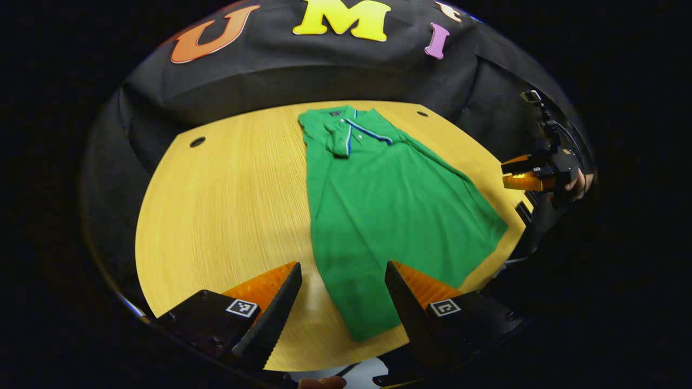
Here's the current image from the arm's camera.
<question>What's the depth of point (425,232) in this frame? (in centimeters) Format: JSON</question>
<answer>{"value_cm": 23.3}</answer>
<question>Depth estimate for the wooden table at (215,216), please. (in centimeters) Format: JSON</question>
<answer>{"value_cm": 21.7}</answer>
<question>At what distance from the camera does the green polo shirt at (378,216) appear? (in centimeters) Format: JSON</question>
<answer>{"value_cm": 24.6}</answer>
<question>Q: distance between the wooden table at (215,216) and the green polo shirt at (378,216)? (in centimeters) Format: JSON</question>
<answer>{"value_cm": 25.5}</answer>
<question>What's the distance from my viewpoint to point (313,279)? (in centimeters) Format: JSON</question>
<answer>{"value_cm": 18.3}</answer>
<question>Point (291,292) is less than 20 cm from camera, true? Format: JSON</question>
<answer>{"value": true}</answer>
